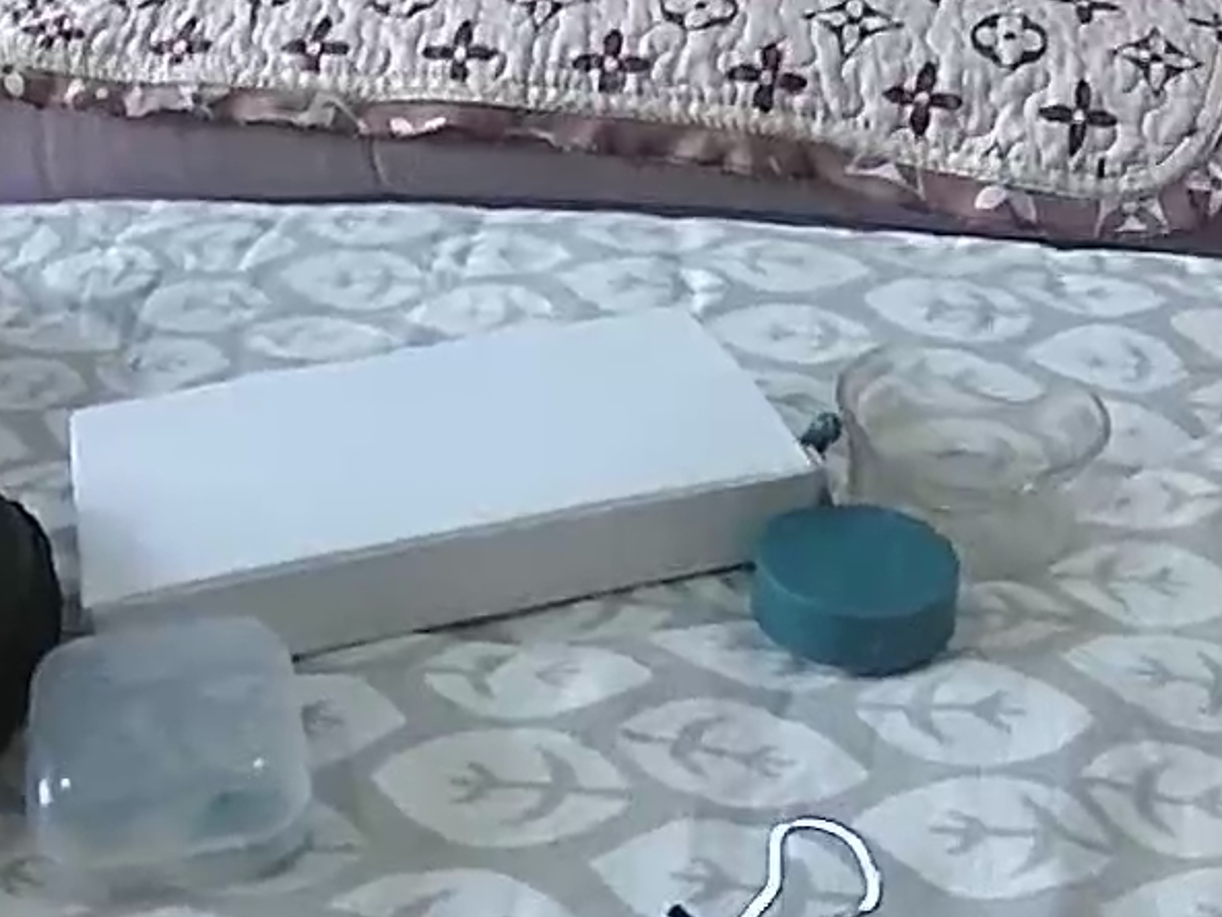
I'd like the real length of the white box, please. In centimetres, please. Roughly is fine. Reply in plain English. Answer: About 8 centimetres, I think.
I'd like to know the width of the teal puck. In centimetres, please. Roughly is fine. Reply in plain English. Answer: roughly 2 centimetres
Q: distance between the teal puck seen at (853, 587) and the white box seen at (543, 465) in centimetres? Roughly is fine. Reply in plain English. Answer: I get 4 centimetres.
